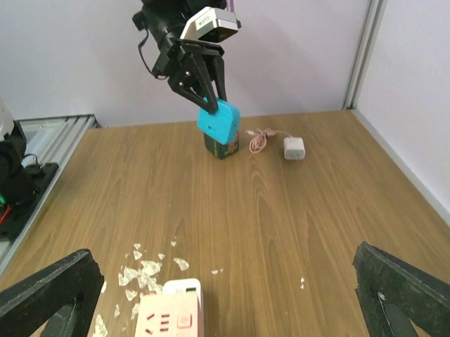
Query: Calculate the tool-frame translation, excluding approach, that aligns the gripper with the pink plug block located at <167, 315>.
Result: You'd move 0.058 m to the left and 0.176 m down.
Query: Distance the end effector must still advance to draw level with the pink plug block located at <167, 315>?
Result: It's 0.106 m.
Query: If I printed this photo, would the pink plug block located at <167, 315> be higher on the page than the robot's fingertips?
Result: No.
